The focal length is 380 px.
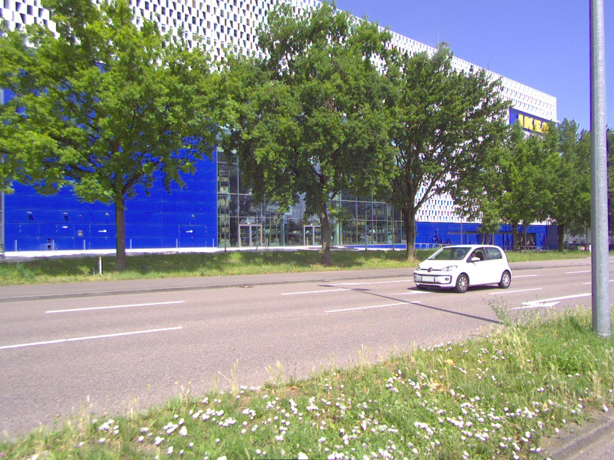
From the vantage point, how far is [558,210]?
4801 centimetres

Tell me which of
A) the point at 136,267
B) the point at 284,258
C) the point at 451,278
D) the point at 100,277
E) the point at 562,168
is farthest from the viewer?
the point at 562,168

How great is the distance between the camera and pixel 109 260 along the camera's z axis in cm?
1990

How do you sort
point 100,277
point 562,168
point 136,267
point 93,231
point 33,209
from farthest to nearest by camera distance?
point 562,168, point 93,231, point 33,209, point 136,267, point 100,277

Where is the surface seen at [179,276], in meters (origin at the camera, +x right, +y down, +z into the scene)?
(-5.24, 1.85, 15.30)

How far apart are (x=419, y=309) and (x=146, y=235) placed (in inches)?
1171

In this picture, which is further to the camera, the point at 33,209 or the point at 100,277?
the point at 33,209

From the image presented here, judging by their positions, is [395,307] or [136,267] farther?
[136,267]

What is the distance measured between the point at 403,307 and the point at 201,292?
626 cm

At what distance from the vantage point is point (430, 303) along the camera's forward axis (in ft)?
29.7

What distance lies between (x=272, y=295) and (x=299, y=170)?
11877mm

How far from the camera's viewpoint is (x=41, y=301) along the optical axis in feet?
32.6

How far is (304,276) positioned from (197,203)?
22.0 meters

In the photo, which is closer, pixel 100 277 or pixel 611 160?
pixel 100 277

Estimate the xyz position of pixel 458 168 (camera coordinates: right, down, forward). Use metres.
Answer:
(11.95, -4.64, 30.51)

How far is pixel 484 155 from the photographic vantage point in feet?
84.0

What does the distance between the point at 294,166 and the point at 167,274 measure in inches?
369

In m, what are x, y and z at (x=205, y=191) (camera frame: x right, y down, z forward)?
(-9.84, -3.52, 36.01)

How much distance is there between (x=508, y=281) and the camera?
13409 millimetres

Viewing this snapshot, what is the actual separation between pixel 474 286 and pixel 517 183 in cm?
3267

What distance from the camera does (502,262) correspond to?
1329 centimetres

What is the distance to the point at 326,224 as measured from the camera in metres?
24.0

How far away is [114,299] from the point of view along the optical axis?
9.85 meters
